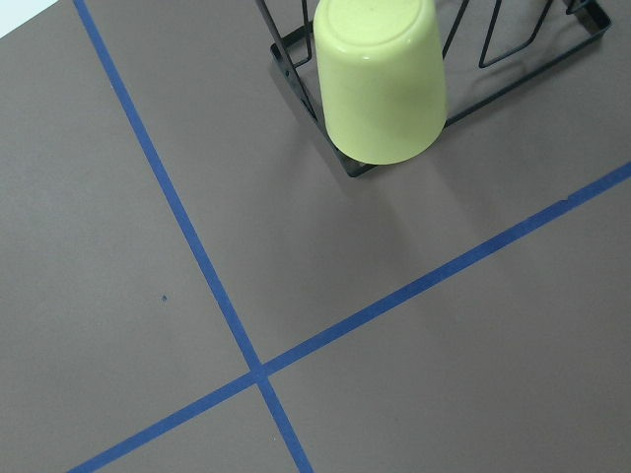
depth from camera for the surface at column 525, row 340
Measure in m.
About 0.33 m
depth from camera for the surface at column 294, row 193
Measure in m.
About 0.37 m
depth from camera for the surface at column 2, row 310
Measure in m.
About 0.40 m
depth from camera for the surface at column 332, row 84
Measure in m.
About 0.23 m
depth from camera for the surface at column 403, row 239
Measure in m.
About 0.36 m
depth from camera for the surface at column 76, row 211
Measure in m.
About 0.40 m
